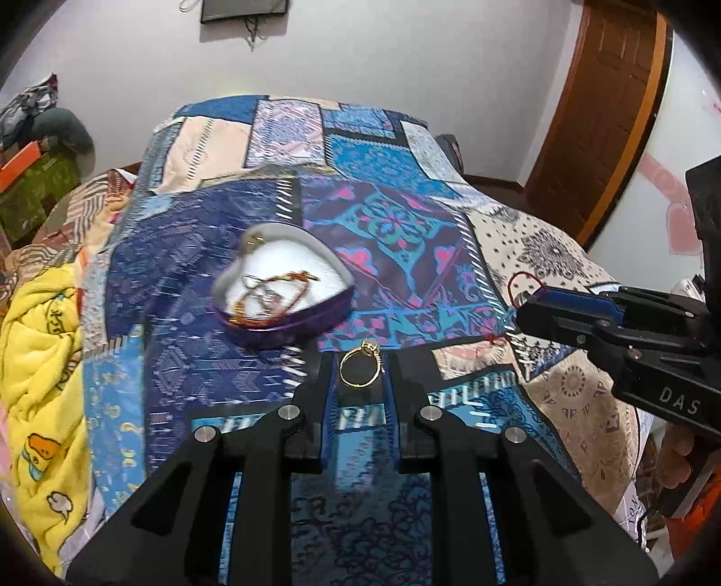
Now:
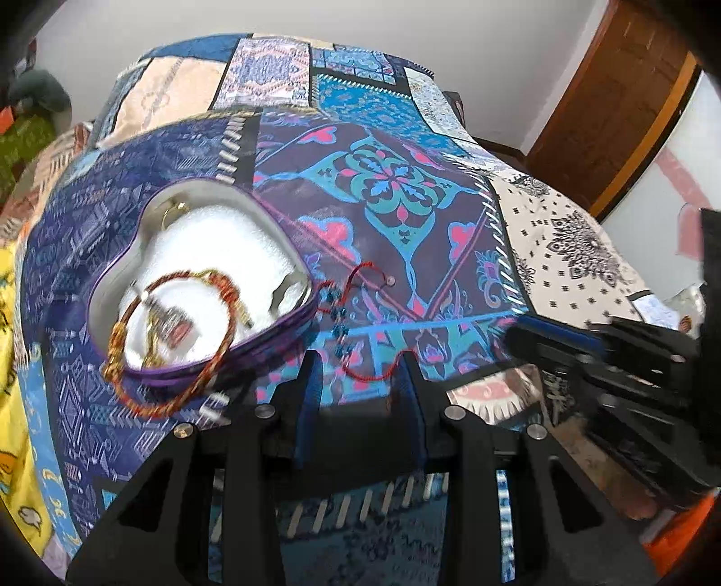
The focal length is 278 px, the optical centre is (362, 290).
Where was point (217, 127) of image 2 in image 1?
[270, 186]
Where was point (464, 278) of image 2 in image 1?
[448, 283]
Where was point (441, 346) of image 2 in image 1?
[435, 322]
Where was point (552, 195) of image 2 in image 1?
[523, 219]
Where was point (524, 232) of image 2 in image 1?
[496, 250]
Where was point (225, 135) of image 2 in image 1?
[278, 192]
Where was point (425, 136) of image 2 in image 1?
[422, 183]
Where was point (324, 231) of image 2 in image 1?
[352, 256]
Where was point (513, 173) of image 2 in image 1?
[493, 207]
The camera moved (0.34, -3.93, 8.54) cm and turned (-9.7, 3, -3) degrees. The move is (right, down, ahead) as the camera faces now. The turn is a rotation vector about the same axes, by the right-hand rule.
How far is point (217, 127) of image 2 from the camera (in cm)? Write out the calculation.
Same point in image 1: (270, 186)
Lens distortion: too large to triangulate
Estimated depth ≈ 15.9 cm
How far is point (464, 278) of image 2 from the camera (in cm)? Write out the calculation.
Same point in image 1: (448, 283)
Lens distortion: small
Corrected for the turn = (448, 283) rotated by (9.7, -3, 3) degrees = (435, 240)
Disparity in y = 240 − 278 = -38 px
Pixels from centre = 240 − 290 = -50 px
Depth = (focal length × move down − pixels from centre × move ahead) ÷ disparity = (278 × (-3.93) − (-50) × 8.54) ÷ (-38) = (-1092.54 − (-427)) ÷ (-38) = -665.54 ÷ (-38) = 17.5 cm
